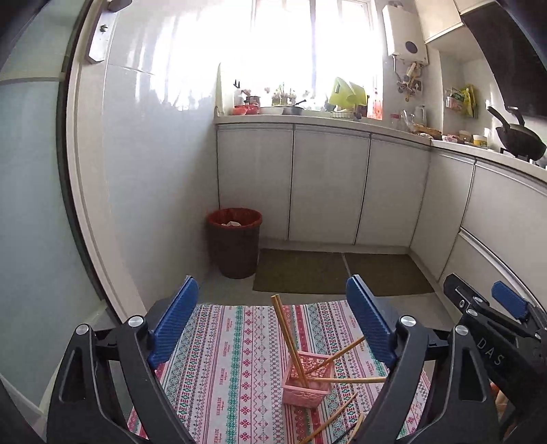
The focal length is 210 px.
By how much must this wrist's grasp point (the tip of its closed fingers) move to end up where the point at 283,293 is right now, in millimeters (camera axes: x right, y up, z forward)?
(49, -291, 815)

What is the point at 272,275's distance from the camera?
106.0 centimetres

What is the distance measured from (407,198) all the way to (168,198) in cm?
119.9

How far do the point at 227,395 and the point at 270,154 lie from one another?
100.2 cm

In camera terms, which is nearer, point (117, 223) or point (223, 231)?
point (117, 223)

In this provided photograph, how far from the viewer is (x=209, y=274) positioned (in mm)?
1040

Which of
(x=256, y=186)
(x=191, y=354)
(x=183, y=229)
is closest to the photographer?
(x=191, y=354)

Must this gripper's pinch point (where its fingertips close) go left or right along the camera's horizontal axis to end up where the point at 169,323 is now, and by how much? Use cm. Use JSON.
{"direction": "left", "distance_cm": 4.5}

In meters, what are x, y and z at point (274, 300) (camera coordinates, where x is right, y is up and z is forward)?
(0.002, -0.116, 0.304)

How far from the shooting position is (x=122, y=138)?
1.257ft

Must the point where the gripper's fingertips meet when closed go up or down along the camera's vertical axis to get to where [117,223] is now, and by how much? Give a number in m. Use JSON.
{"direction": "up", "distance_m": 0.035}

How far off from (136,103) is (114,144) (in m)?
0.136

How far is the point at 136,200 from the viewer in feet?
1.575

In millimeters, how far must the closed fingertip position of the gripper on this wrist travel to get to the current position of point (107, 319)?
348

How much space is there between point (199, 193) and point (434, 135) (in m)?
1.443

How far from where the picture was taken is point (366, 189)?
105.2cm

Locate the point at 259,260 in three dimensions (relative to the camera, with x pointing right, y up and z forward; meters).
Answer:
(-0.078, -0.209, 1.178)

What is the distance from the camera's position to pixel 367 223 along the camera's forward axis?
44.69 inches

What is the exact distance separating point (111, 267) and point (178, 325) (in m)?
0.295

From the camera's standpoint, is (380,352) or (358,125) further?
(358,125)

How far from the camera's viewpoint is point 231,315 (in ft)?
1.600

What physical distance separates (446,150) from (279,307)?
1.112m

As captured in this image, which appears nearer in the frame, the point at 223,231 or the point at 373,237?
the point at 223,231

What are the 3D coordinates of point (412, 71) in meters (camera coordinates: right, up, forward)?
(1.093, 1.198, 1.056)

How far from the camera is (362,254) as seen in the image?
1.238 meters

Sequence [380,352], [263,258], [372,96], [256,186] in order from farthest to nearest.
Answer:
[372,96] > [263,258] > [256,186] > [380,352]

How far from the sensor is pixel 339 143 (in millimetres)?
974
